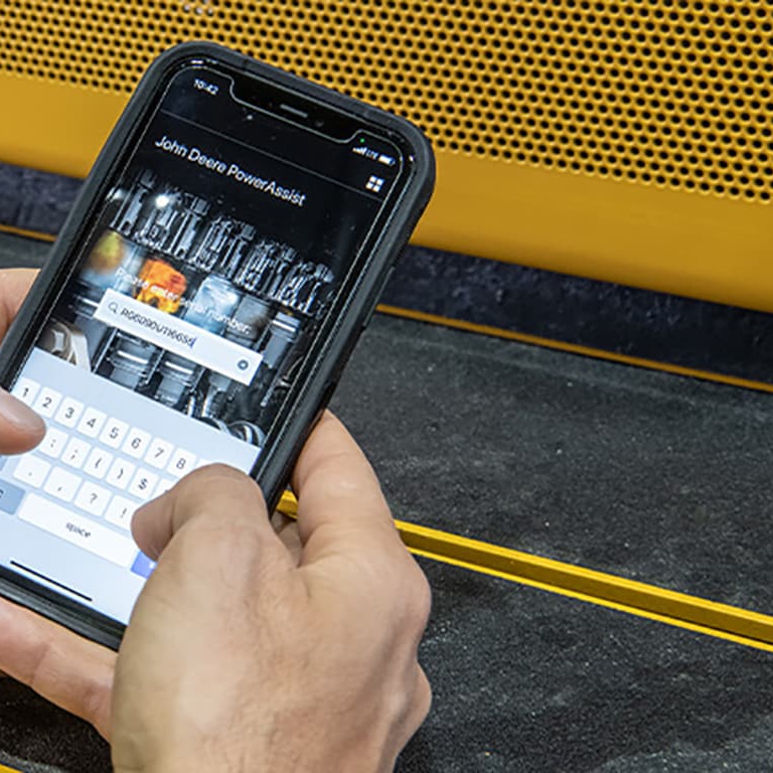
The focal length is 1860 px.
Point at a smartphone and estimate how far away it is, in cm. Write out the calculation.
Pixel: (178, 323)
Edges: (1, 592), (335, 93)
Size in pixels = √((335 - 1)² + (592 - 93)²) = 600 px
Actual size ≈ 15.4 cm
Distance from the camera = focal length · actual size / size in pixels = 1860 · 15.4 / 600 = 47.7 cm
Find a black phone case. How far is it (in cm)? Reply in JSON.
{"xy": [61, 270], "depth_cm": 48.7}
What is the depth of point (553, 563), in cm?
52.2
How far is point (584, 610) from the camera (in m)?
0.51
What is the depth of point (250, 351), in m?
0.48
